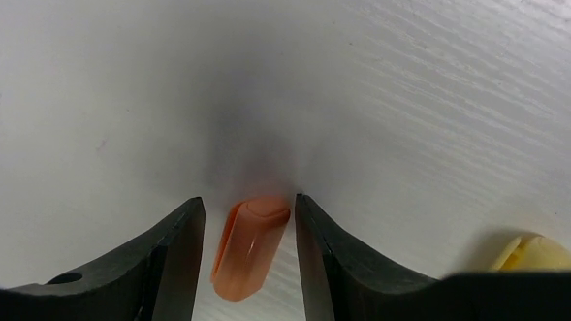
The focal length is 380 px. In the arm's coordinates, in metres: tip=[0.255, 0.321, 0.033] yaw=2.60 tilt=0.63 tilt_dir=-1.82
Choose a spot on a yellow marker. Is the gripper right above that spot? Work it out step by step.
Yellow marker: at (530, 251)
Where the gripper would land: (249, 204)
Error right in the picture ≈ 0.097 m
Error up in the picture ≈ -0.007 m
Picture right, in the arm's axes = (cos(yaw), sin(yaw)) = (cos(2.60), sin(2.60)) = (-0.857, 0.516)
Picture up, in the arm's axes = (-sin(yaw), cos(yaw)) = (-0.516, -0.857)
Move = error right · picture right + error up · picture up = 0.097 · (-0.857, 0.516) + (-0.007) · (-0.516, -0.857) = (-0.080, 0.056) m
Target = tip + move = (0.255, 0.321) + (-0.080, 0.056) = (0.175, 0.377) m
Length of the move = √((-0.080)² + 0.056²) = 0.098 m
Lined up (within 0.02 m)? 0.098 ≥ 0.02, so no
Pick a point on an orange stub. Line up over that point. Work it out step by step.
Orange stub: at (257, 220)
Where the gripper would land: (249, 204)
Error right in the picture ≈ 0.007 m
Error up in the picture ≈ 0.001 m
Picture right, in the arm's axes = (cos(yaw), sin(yaw)) = (cos(2.60), sin(2.60)) = (-0.857, 0.516)
Picture up, in the arm's axes = (-sin(yaw), cos(yaw)) = (-0.516, -0.857)
Move = error right · picture right + error up · picture up = 0.007 · (-0.857, 0.516) + 0.001 · (-0.516, -0.857) = (-0.007, 0.003) m
Target = tip + move = (0.255, 0.321) + (-0.007, 0.003) = (0.248, 0.324) m
Length of the move = √((-0.007)² + 0.003²) = 0.008 m
Lined up already (within 0.02 m)? 0.008 < 0.02, so yes
